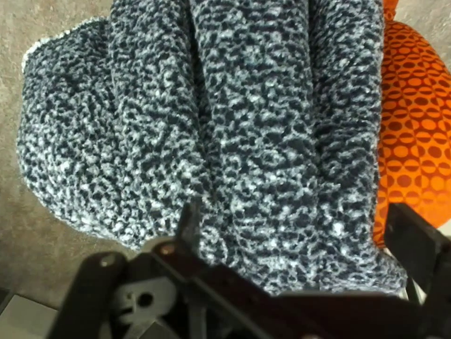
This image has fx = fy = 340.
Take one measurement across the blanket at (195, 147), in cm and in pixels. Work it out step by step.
Real size ~ 37.7 cm
Edges: (17, 147), (377, 147)
Apparent size = 377 - 17 = 360 px
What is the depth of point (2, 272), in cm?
242.3
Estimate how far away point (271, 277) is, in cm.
28.1
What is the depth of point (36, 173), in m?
0.37
